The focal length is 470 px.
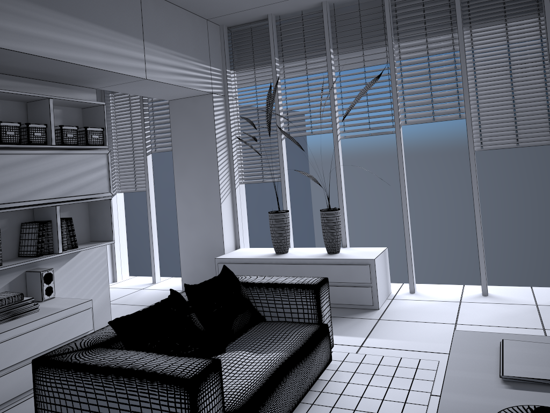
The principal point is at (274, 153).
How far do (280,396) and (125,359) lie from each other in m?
0.77

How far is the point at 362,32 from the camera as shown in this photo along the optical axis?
4.97 meters

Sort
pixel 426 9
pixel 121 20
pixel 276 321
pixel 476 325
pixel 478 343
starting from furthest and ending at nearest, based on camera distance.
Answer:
pixel 426 9 → pixel 121 20 → pixel 476 325 → pixel 276 321 → pixel 478 343

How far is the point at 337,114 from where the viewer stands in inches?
198

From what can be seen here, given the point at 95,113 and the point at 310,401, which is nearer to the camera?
the point at 310,401

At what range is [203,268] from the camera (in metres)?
5.35

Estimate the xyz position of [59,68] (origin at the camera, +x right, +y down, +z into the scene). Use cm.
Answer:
(-165, -66, 363)

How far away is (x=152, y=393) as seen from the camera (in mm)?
1856

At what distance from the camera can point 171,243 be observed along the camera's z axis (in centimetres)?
1213

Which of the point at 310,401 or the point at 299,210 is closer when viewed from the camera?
the point at 310,401

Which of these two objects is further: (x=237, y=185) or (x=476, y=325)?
(x=237, y=185)

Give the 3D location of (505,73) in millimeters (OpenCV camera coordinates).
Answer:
(2152, -744, 4416)

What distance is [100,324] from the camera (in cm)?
433

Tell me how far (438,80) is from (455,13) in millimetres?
659

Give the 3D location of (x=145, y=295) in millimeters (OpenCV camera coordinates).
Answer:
(-1486, 1621, 5423)

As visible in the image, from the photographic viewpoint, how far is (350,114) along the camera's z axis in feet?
16.5

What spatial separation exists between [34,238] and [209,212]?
2049 millimetres

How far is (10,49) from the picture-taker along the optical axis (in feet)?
10.1

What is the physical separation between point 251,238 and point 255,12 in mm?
10530

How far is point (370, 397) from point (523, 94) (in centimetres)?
312

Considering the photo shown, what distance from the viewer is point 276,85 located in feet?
15.6

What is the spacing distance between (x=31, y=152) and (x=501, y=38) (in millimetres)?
4164

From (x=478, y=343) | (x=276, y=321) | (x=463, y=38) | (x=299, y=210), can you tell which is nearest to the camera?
(x=478, y=343)
